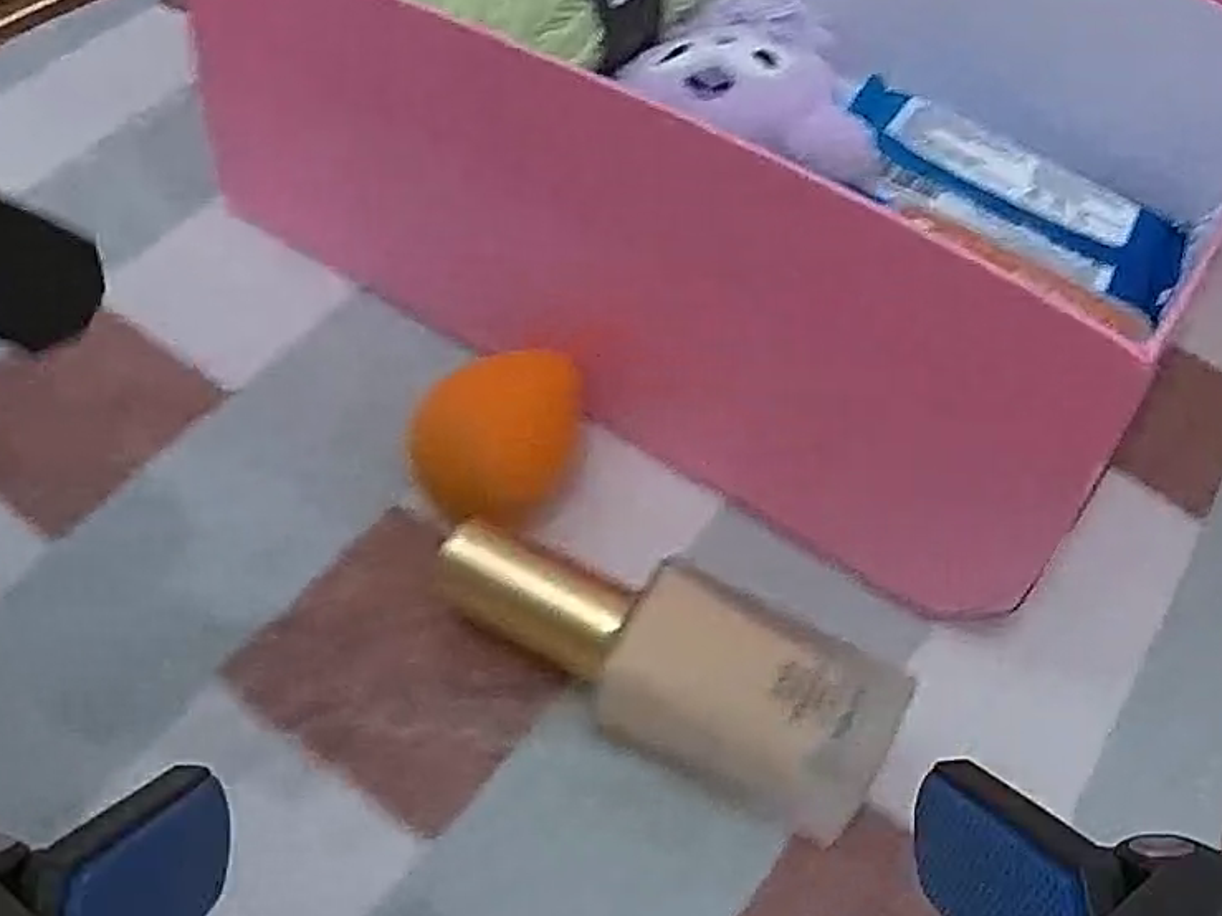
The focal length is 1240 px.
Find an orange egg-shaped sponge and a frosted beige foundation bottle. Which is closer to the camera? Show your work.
Orange egg-shaped sponge: at (496, 430), depth ≈ 29.7 cm
Frosted beige foundation bottle: at (781, 715), depth ≈ 25.3 cm
Depths: 25.3 < 29.7
Closer to the camera: frosted beige foundation bottle
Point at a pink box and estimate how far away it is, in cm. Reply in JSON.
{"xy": [910, 409], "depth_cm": 25.9}
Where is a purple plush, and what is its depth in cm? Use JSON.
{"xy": [744, 65], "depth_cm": 37.9}
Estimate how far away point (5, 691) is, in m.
0.281
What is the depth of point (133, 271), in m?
0.372
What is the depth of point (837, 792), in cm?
25.0
